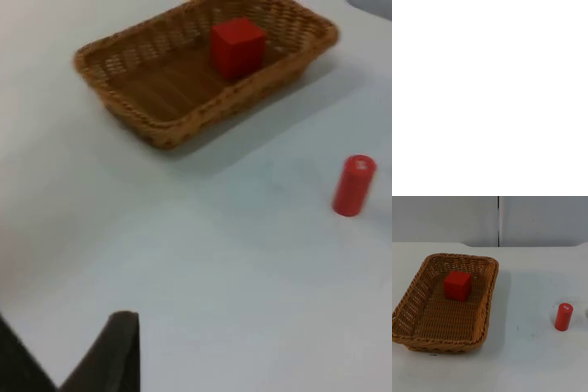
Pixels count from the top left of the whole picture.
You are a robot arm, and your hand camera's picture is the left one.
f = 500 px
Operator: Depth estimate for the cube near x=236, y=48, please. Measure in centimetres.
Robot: 60.3
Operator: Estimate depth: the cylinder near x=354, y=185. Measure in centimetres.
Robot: 46.2
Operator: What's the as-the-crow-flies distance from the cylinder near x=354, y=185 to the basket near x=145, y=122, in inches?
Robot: 8.5
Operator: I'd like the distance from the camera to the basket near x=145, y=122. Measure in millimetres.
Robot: 524
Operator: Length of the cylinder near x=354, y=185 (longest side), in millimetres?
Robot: 66
